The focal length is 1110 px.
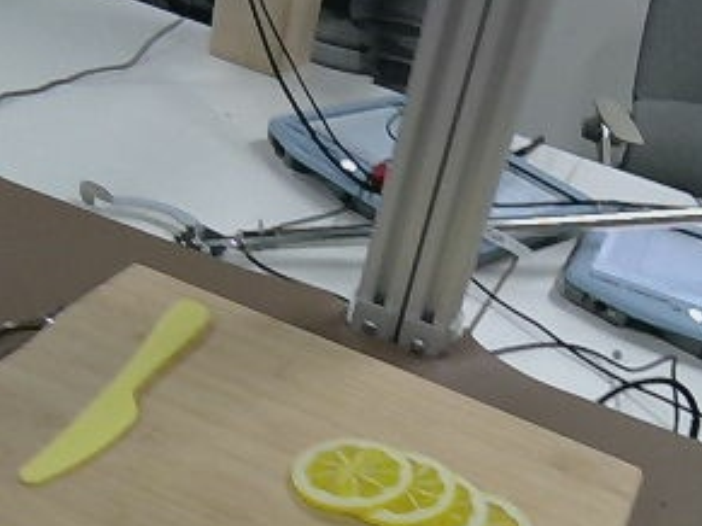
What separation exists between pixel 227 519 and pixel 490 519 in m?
0.127

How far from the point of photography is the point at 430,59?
61.1cm

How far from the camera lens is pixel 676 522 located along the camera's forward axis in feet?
1.967

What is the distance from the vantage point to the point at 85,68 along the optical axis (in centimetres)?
126.9

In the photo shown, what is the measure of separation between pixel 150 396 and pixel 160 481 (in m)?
0.065

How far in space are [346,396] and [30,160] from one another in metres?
0.551

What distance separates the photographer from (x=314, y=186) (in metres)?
1.126

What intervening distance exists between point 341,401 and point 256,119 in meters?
0.685

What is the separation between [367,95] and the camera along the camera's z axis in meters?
1.388

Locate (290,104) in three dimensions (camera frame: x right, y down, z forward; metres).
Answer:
(-0.067, -0.179, 1.304)

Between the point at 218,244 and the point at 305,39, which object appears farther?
the point at 305,39

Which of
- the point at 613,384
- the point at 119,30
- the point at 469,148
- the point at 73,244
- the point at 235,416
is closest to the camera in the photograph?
the point at 235,416

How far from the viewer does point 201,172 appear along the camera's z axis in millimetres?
1106

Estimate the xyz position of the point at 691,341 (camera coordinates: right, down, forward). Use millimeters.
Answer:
(300, 69, 962)

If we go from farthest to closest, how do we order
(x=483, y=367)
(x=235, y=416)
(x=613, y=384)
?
(x=613, y=384) → (x=483, y=367) → (x=235, y=416)

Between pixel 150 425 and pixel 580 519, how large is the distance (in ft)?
0.729

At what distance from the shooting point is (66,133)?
3.677 feet

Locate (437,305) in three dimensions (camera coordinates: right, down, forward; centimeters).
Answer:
(5.2, 2.5, 67.0)

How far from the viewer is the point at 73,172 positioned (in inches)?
41.51

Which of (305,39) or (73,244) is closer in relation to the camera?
(73,244)

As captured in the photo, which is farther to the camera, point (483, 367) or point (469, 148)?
point (483, 367)

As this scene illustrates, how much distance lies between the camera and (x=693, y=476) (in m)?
0.639

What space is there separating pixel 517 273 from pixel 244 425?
0.521 m
